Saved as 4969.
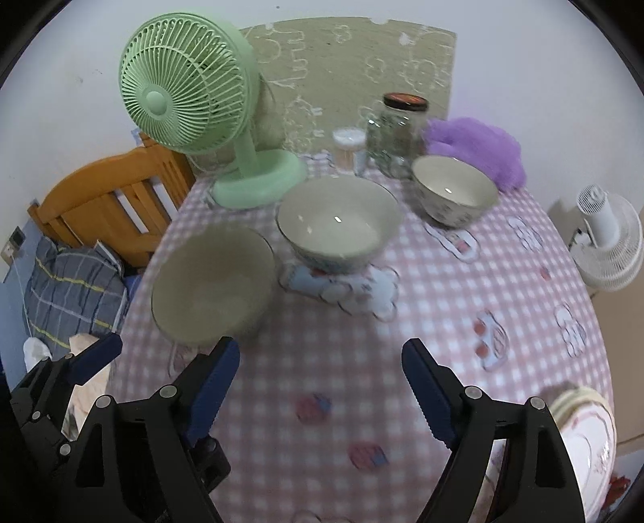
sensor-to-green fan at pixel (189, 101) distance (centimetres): 18
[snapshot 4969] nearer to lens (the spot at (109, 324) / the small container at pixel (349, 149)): small container at pixel (349, 149)
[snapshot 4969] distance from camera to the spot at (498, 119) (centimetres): 33
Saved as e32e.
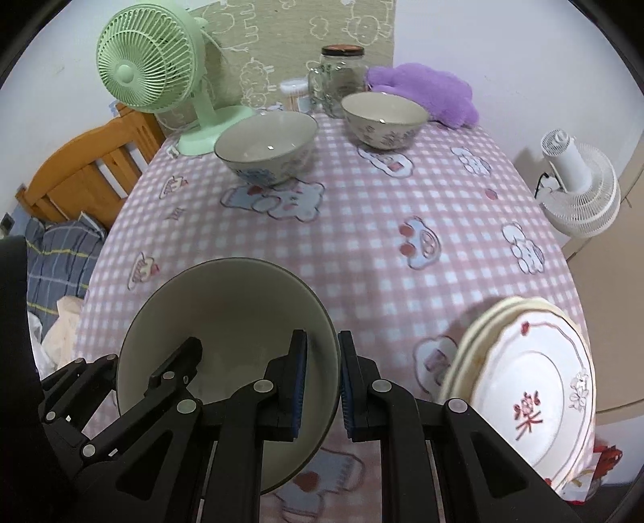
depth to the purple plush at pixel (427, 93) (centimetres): 33
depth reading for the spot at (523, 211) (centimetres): 27
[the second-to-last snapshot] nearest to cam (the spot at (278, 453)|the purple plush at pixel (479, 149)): spot at (278, 453)
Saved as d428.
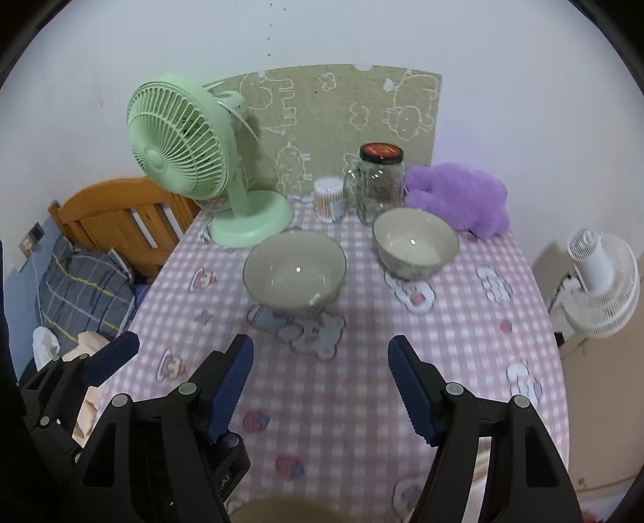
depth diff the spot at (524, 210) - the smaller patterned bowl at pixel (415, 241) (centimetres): 7
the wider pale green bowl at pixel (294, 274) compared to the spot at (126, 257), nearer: wider pale green bowl at pixel (294, 274)
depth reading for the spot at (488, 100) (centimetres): 29
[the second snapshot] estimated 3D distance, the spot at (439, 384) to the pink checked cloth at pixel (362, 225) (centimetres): 18
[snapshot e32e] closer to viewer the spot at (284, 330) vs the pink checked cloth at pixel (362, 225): spot at (284, 330)
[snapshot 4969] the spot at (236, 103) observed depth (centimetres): 21
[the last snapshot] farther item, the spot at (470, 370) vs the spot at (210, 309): spot at (210, 309)
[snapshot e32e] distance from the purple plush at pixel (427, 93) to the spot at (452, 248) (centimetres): 32
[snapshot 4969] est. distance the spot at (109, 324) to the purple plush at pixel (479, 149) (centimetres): 103
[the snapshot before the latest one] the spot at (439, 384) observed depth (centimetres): 18
